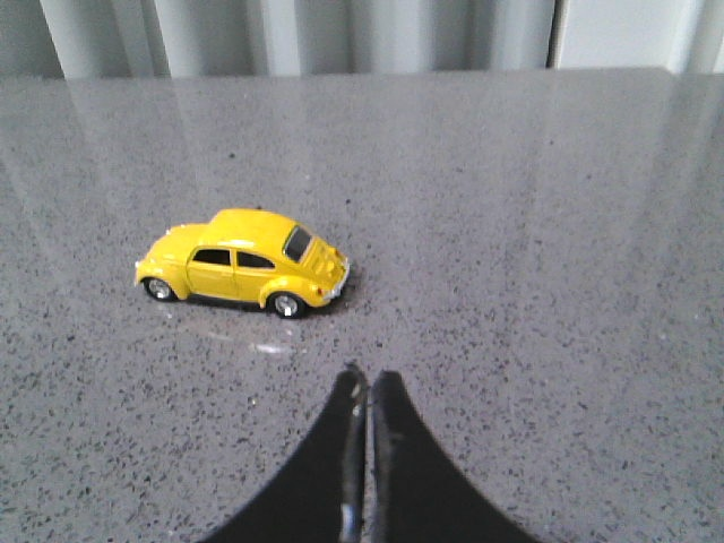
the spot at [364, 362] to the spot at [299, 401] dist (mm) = 35
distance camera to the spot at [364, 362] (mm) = 254
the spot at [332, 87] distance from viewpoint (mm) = 582
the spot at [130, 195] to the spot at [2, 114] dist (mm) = 252
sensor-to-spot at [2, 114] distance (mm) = 539
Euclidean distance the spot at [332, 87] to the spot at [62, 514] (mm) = 475
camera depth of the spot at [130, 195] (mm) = 395
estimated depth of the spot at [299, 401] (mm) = 237
